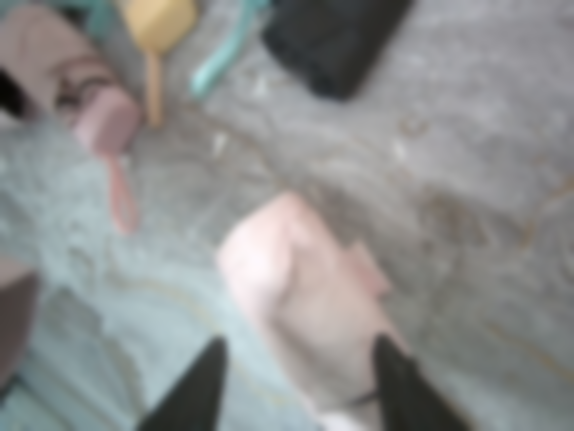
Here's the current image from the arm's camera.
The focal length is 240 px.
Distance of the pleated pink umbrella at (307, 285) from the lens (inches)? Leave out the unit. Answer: 4.5
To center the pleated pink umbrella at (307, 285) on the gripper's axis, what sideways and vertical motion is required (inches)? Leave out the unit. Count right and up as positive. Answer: (0.1, 0.3)
